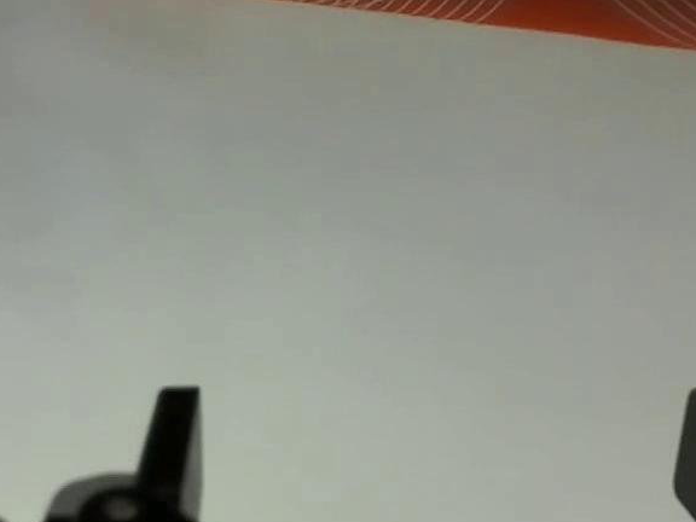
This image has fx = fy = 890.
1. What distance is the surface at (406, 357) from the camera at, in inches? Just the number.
41.7
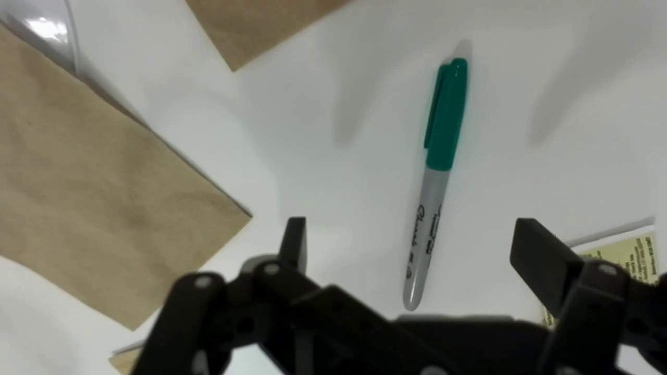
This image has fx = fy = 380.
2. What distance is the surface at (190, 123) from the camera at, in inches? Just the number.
6.9
